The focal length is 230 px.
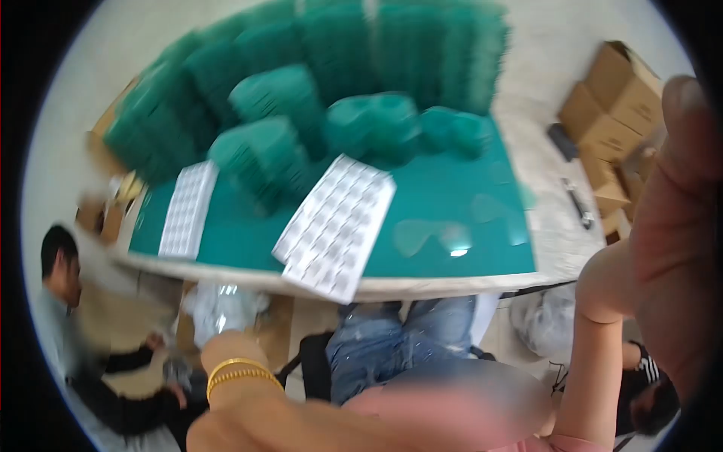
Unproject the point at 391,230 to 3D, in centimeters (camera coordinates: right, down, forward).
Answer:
(2.9, 0.3, 46.0)

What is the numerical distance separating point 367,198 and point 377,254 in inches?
4.38

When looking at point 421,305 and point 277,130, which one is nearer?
point 277,130

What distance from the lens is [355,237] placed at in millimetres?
431

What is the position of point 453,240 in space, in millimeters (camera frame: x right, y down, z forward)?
(155, 24, 451)

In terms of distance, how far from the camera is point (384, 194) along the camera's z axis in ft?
1.546

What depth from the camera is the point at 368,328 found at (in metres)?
0.537

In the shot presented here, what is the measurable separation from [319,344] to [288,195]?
450mm

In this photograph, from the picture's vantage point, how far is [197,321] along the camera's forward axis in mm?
733

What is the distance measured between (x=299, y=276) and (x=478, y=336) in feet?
3.425

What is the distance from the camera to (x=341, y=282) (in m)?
0.407

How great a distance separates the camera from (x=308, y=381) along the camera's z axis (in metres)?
0.547

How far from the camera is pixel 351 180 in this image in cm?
48.5

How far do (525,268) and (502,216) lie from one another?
12.9 centimetres

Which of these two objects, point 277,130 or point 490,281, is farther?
point 490,281

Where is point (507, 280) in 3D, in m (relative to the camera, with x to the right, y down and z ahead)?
(0.272, 0.107, 0.417)

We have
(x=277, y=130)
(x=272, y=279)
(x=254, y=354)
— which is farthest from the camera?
(x=272, y=279)

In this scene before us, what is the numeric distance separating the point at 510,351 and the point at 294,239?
1275 mm

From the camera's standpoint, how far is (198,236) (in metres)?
0.463

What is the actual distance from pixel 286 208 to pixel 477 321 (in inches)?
41.76

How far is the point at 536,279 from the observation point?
416 millimetres

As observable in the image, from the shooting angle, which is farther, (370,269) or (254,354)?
(370,269)

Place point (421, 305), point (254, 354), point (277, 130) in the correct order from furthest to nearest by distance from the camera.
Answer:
1. point (421, 305)
2. point (277, 130)
3. point (254, 354)
